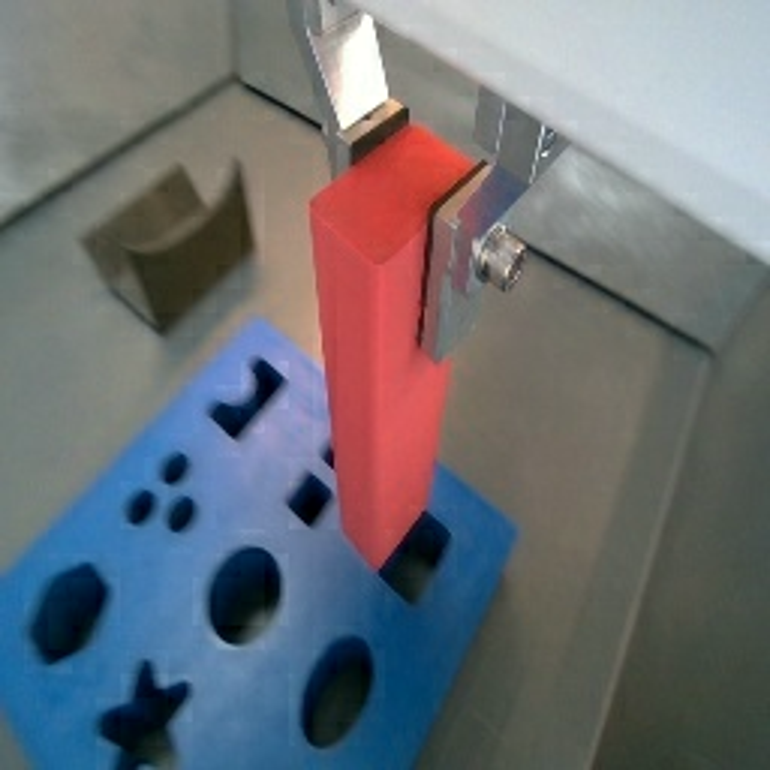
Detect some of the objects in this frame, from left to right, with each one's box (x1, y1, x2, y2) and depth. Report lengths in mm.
- blue shape sorting board: [0, 322, 514, 770], 261 mm
- brown curved block: [84, 162, 253, 331], 392 mm

